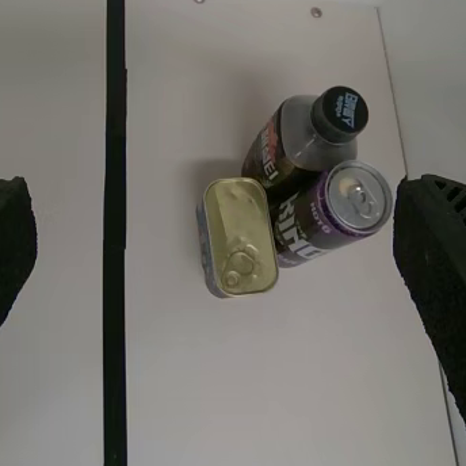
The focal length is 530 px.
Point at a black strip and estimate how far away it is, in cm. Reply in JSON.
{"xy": [114, 241], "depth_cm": 46.5}
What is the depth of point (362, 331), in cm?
50.7
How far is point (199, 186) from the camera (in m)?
0.507
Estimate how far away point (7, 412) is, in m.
0.397
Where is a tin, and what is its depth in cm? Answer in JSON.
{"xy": [237, 237], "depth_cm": 45.1}
